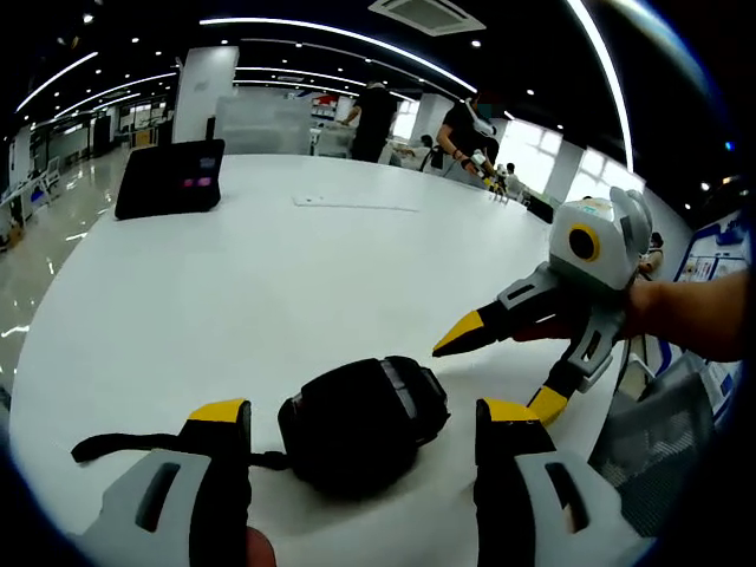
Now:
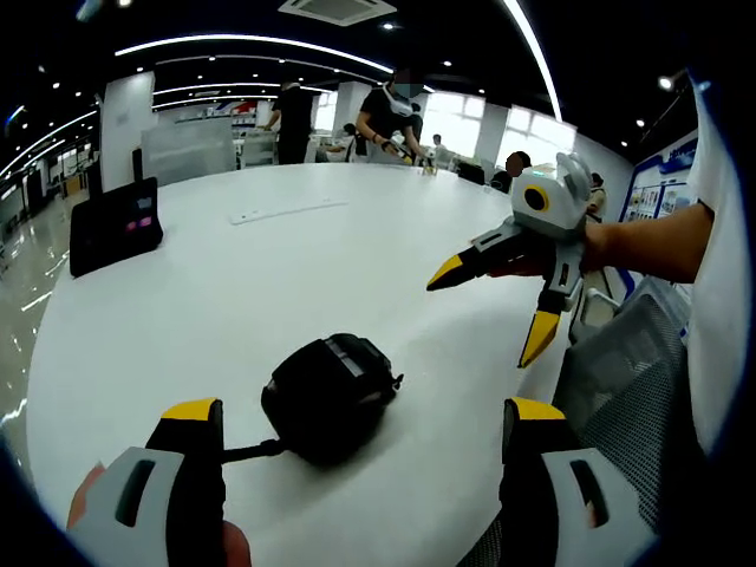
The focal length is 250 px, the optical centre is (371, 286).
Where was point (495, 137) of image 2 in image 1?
[567, 177]
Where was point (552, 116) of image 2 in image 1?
[624, 165]
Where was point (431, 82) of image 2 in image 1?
[512, 109]
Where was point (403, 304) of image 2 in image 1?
hidden
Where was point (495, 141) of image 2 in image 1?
[566, 181]
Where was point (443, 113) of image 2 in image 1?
[520, 143]
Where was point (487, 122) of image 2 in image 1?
[561, 160]
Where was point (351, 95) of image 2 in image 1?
[432, 107]
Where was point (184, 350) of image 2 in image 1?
[209, 322]
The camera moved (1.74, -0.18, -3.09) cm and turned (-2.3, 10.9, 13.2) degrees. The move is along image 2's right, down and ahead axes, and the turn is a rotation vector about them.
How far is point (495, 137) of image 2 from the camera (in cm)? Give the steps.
Match in image 1: (567, 177)
Lens distortion: too large to triangulate
Depth ≈ 415.2 cm
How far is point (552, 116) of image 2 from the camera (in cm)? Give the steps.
Match in image 1: (624, 165)
Lens distortion: too large to triangulate
Depth ≈ 309.6 cm
